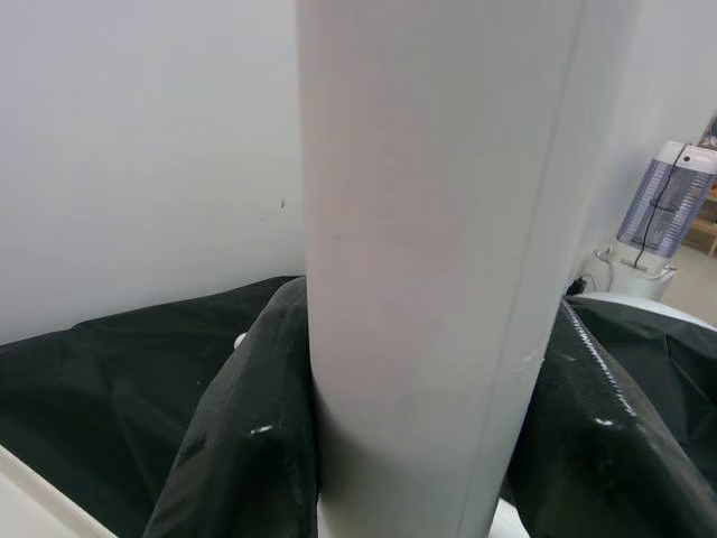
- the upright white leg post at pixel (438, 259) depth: 5 cm
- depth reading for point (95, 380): 43 cm
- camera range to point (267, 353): 6 cm
